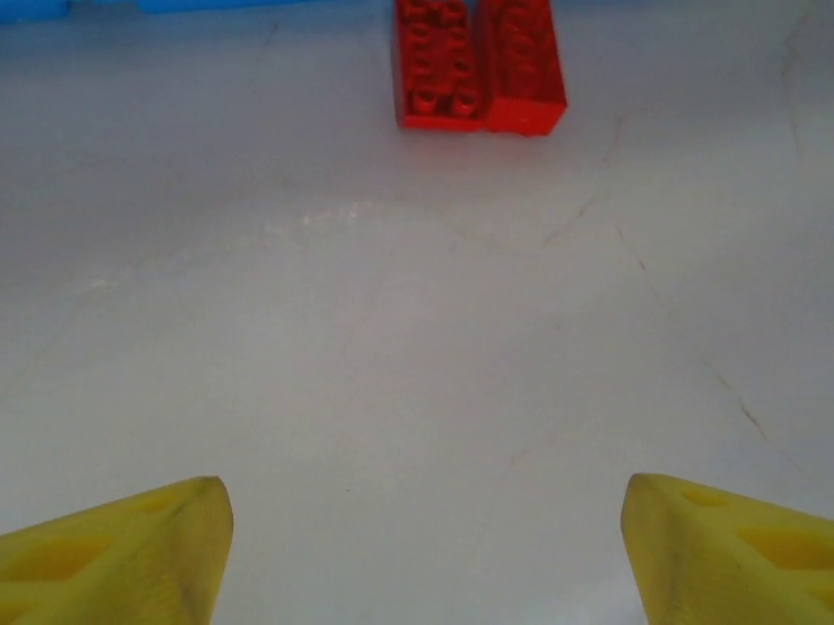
Are the gripper and the red studded plastic brick at x=516, y=51 aligned to within 4 centimetres? -> No
how far in front of the tool tip is the red studded plastic brick at x=516, y=51, along the approach
In centimeters, please. -> 17.8 centimetres
